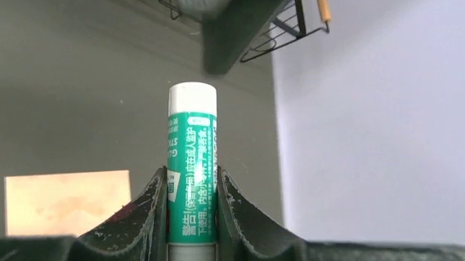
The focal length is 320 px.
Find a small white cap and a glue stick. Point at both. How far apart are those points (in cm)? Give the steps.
Small white cap: pixel (191, 95), depth ~ 12.3 cm
Glue stick: pixel (191, 152), depth ~ 11.9 cm
Gap across the image ~ 2.2 cm
Depth gap = 12.3 - 11.9 = 0.4 cm
Distance = sqrt(gap across the image**2 + depth gap**2) = sqrt(2.2**2 + 0.4**2) = 2.2 cm
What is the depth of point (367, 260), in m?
0.033
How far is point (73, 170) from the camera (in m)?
0.421
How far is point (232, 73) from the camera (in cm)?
69.2
